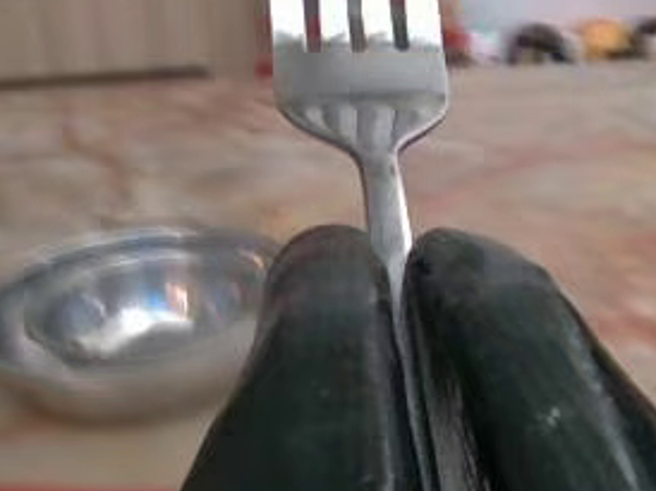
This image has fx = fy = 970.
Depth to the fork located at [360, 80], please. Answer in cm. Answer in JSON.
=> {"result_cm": 12.7}
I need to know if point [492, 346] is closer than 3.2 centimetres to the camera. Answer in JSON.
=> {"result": false}
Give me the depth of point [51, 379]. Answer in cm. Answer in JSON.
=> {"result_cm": 40.5}
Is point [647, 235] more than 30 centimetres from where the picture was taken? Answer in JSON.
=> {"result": true}
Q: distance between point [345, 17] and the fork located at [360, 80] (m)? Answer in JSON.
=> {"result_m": 0.010}
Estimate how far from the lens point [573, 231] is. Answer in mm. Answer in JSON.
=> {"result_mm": 632}
